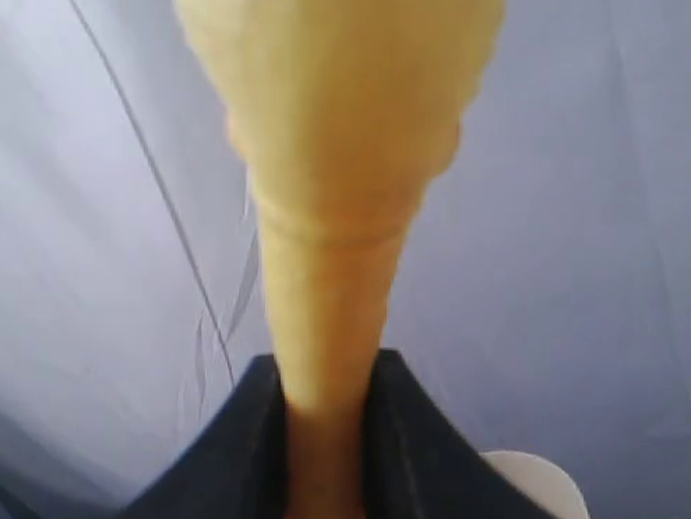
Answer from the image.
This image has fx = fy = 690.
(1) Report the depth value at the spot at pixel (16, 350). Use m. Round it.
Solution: 0.74 m
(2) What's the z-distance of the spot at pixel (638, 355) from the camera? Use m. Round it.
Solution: 0.60 m
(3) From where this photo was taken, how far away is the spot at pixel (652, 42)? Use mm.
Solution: 472 mm
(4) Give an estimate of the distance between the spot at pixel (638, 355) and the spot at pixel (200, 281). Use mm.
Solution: 393 mm
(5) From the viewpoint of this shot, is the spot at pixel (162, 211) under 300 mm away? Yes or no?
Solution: No
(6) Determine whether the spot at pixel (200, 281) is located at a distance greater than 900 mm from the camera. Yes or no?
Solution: No
